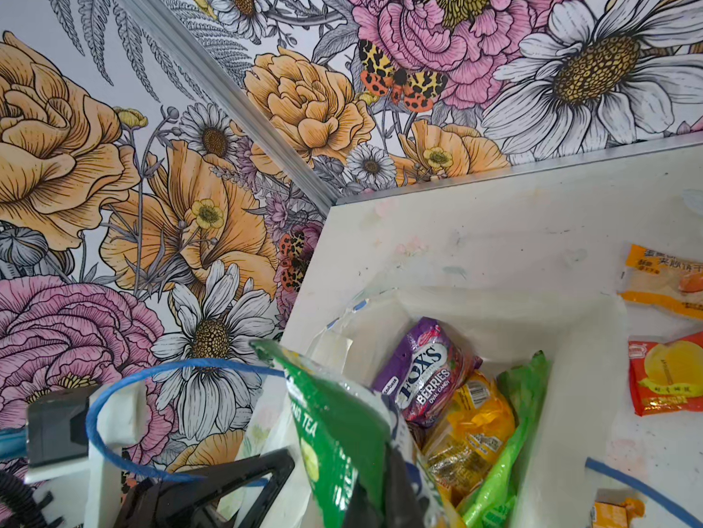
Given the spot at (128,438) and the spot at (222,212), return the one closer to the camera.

The spot at (128,438)

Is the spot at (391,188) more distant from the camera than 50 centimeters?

Yep

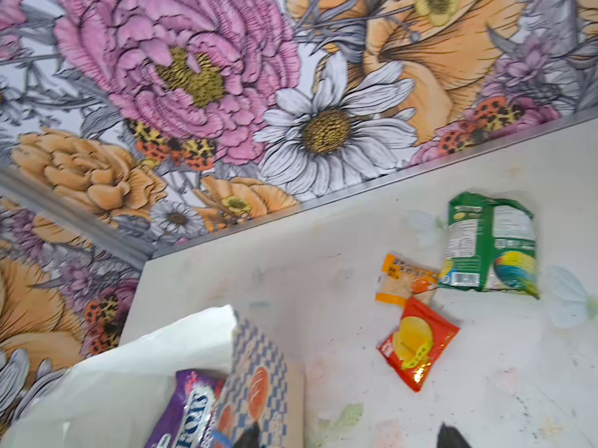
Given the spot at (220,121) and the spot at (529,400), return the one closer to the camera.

The spot at (529,400)

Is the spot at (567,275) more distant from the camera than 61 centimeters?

Nope

